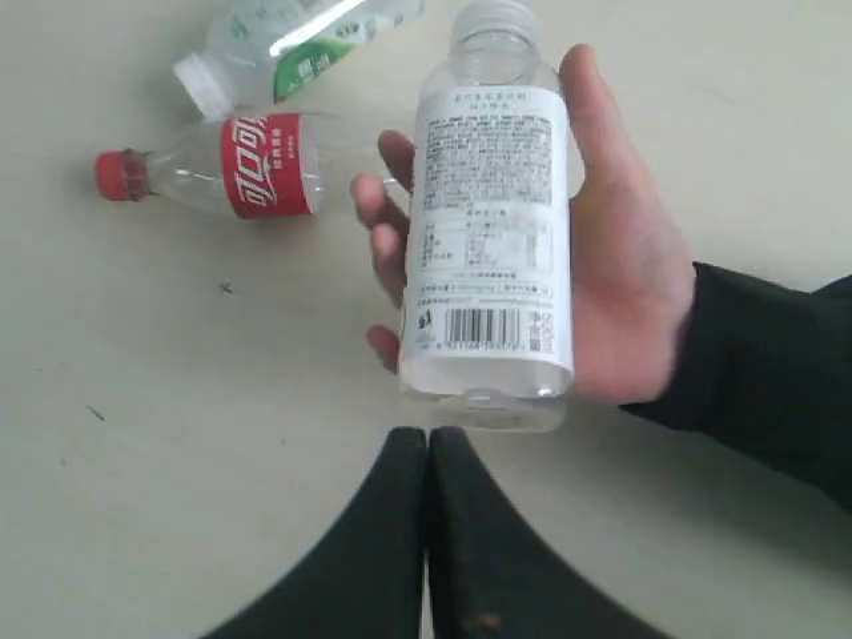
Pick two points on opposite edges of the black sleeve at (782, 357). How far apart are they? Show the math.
Physical span: about 7.3 cm
Endpoints: (741, 451), (812, 292)
Span in pixels = sqrt((812 - 741)^2 + (451 - 292)^2) = 174 px
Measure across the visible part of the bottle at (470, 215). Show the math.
Physical span: about 5.2 cm
Endpoints: (410, 215), (567, 215)
Span in pixels = 567 - 410 = 157 px
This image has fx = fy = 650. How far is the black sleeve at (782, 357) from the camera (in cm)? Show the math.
Distance from the camera = focal length * physical span / span in pixels = 650 * 7.3 / 174 = 27.3 cm
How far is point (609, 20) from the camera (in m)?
0.47
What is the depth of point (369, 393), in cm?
39.7
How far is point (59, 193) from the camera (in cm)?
44.8
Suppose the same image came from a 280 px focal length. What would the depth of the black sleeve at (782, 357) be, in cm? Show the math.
Distance from the camera = focal length * physical span / span in pixels = 280 * 7.3 / 174 = 11.7 cm
